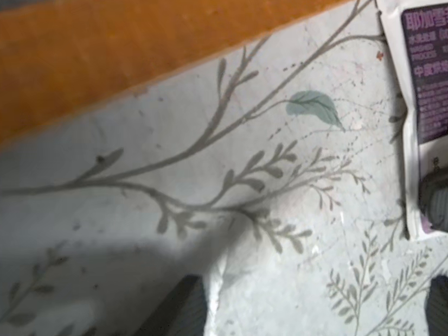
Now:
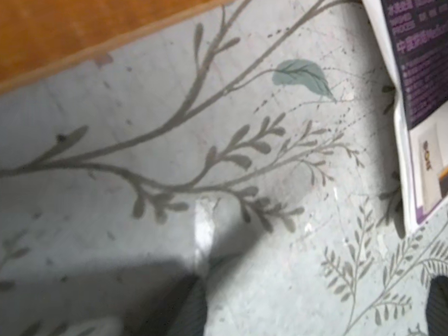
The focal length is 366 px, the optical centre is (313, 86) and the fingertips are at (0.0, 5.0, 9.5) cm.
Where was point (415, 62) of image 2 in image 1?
[432, 86]
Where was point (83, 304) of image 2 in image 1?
[110, 310]
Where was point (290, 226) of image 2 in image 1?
[299, 247]
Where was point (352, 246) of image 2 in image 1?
[356, 269]
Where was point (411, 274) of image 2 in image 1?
[414, 301]
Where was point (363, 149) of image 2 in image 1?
[369, 176]
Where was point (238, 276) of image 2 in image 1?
[248, 292]
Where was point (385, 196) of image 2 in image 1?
[389, 222]
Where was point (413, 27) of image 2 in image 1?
[434, 56]
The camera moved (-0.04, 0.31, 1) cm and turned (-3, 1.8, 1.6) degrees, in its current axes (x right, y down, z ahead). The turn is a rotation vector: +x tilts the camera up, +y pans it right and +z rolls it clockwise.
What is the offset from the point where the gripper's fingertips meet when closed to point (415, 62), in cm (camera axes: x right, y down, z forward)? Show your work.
Same point in image 1: (432, 86)
Lens distortion: small, but non-square pixels can throw off triangulation
Depth ≈ 13.6 cm
Right of the camera = (x - centre x) × depth / focal length = (415 - 313) × 13.6 / 366 = 3.8 cm
Down from the camera = (y - centre y) × depth / focal length = (62 - 86) × 13.6 / 366 = -0.9 cm
Offset = (right, down, depth) - fingertips = (3.8, -0.9, 13.6) - (0.0, 5.0, 9.5) = (3.8, -5.9, 4.1) cm
Between the fingers? no
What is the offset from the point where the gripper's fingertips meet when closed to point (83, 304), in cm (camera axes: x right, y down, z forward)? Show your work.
Same point in image 1: (110, 310)
Lens distortion: small
With the camera's turn undone = (110, 310) rotated by (3, -1.8, -1.6) degrees = (107, 294)
Parallax in x = 107 - 83 = 24 px
Pixels from centre = 107 - 313 = -206 px
Depth = (focal length × move right - pixels from centre × move ahead) / parallax = (366 × (-0.04) - (-206) × 1) / 24 = (-14.64 - (-206)) / 24 = 191.36 / 24 = 8.0 cm
Right of the camera ≈ -5.0 cm
Down from the camera ≈ 4.4 cm
Offset = (right, down, depth) - fingertips = (-5.0, 4.4, 8.0) - (0.0, 5.0, 9.5) = (-5.0, -0.6, -1.5) cm
Between the fingers? no
